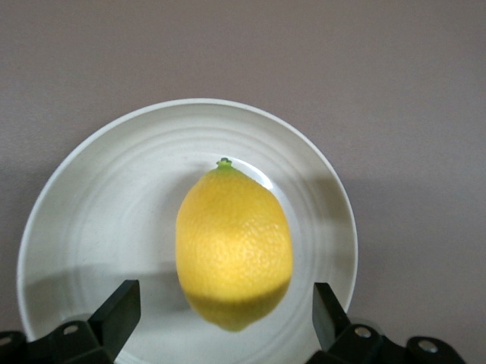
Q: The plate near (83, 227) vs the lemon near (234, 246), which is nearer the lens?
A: the lemon
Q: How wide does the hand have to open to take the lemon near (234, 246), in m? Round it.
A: 0.07 meters
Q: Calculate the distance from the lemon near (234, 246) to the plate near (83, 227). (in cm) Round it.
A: 9 centimeters
